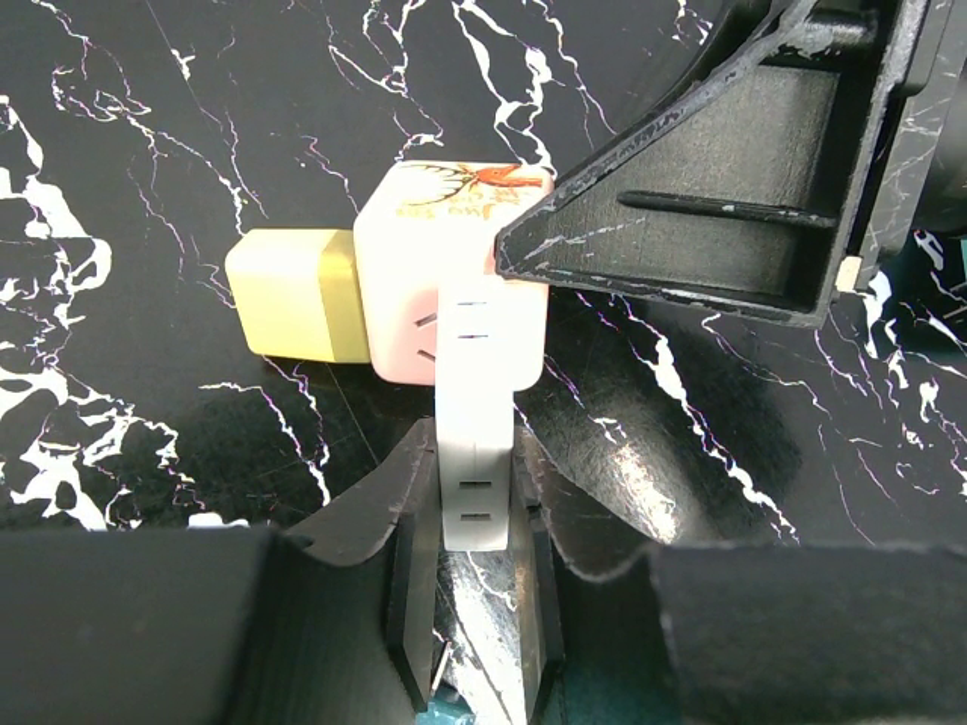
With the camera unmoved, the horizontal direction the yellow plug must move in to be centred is right.
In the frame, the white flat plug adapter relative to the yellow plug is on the right.
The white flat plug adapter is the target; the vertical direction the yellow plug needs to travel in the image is down.
